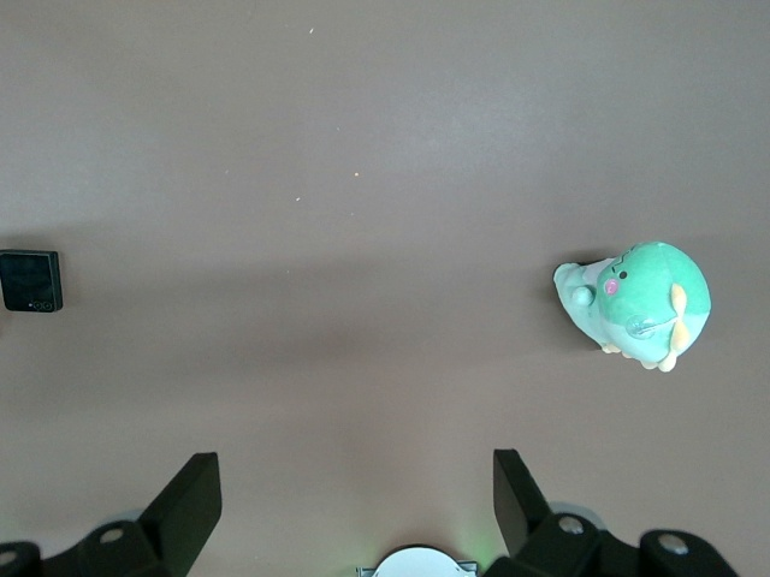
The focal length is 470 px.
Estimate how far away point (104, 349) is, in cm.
66.6
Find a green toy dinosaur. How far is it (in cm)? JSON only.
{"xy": [639, 302], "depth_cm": 46.0}
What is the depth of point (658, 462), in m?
0.68
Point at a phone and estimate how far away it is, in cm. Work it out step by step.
Position in the image: (31, 281)
Edge pixels: (31, 250), (31, 311)
Apparent size = 311 − 250 = 61 px
Real size ≈ 8.7 cm
Depth = focal length × real size ÷ apparent size = 470 × 8.7 ÷ 61 = 67.0 cm
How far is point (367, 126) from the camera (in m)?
0.58
